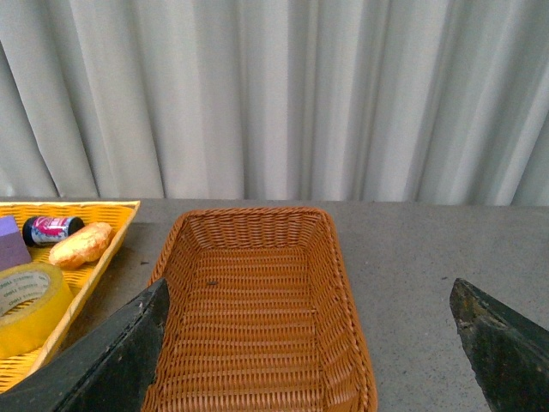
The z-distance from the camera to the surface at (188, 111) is 627 millimetres.
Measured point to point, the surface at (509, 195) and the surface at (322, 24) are 507 millimetres apart.
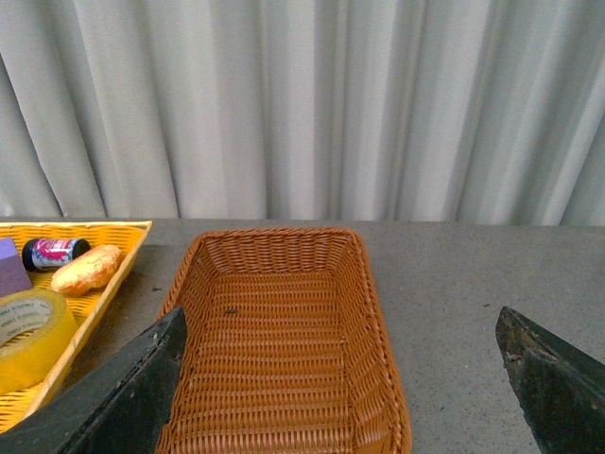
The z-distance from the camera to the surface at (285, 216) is 743 millimetres.
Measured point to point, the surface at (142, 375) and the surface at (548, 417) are 87 millimetres apart.
